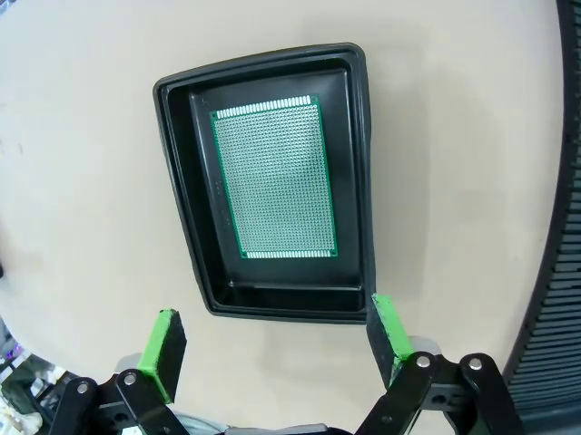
Estimate the camera's range to the spot at pixel (265, 43). Report lengths in meters.
Answer: 0.20
Where along the depth axis is the perforated green board at (276, 177), counting from the camera in meters?
Answer: 0.23
Which of the spot at pixel (522, 49) or the spot at pixel (128, 141) is the shorter distance from the camera?
Answer: spot at pixel (522, 49)
